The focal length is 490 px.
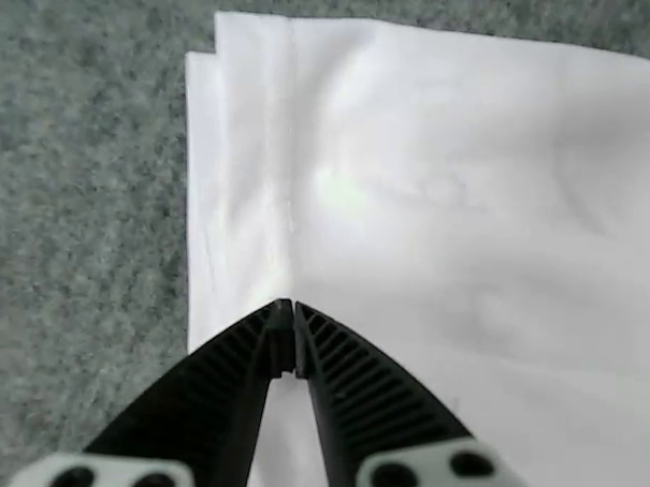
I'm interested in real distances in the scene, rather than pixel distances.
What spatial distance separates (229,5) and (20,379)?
11.9 centimetres

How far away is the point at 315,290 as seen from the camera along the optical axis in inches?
5.40

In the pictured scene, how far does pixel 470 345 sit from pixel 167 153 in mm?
101

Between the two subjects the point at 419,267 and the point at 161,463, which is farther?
the point at 419,267

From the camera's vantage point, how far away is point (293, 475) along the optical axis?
0.450ft

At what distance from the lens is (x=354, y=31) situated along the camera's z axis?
0.445 feet

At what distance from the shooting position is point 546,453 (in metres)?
0.143

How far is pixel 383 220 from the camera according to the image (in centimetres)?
13.7

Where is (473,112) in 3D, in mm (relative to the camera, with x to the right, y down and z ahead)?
(42, -37, 139)

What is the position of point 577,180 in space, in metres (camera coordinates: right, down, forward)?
(0.071, -0.018, 0.141)

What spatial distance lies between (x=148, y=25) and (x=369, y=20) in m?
0.060

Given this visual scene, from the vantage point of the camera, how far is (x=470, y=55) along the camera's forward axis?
0.138 m

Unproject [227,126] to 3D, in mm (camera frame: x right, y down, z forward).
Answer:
(-27, -33, 134)

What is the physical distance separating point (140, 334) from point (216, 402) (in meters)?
0.055

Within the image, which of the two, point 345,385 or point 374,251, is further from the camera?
point 374,251

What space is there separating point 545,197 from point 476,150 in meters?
0.024

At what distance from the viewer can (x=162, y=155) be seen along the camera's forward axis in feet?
0.439

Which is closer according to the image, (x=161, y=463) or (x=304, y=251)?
(x=161, y=463)

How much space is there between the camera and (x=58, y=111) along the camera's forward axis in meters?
0.132

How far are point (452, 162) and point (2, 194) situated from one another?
125 millimetres

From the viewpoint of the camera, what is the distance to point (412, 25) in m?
0.136
